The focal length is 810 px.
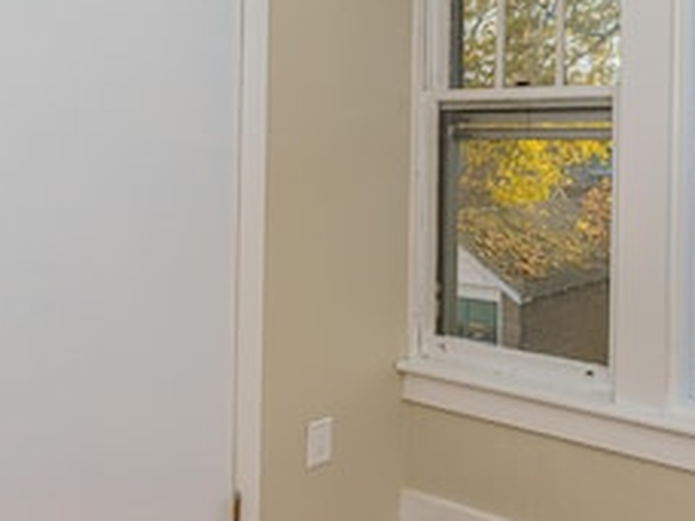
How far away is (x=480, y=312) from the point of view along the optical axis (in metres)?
2.48

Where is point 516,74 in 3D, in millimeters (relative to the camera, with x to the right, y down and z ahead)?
(486, -537, 2285)

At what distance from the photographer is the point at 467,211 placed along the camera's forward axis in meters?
2.49

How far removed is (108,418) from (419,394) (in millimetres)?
882

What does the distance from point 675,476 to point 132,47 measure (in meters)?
1.61

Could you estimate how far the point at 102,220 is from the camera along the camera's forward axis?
1958 millimetres

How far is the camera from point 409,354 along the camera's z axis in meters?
2.59

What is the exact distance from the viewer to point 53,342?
194 cm

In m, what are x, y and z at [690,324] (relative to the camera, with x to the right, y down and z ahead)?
(0.85, 0.17, 1.91)

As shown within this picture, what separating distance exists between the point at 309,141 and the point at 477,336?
0.77 metres

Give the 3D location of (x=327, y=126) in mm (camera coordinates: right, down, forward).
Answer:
(-36, -369, 2291)

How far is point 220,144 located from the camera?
2.10 metres

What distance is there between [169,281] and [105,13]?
1.99ft

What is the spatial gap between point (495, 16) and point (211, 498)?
146 centimetres

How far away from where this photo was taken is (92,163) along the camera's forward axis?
192 centimetres

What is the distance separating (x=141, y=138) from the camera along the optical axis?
1.98 metres

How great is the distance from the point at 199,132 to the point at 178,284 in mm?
354

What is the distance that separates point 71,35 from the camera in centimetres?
185
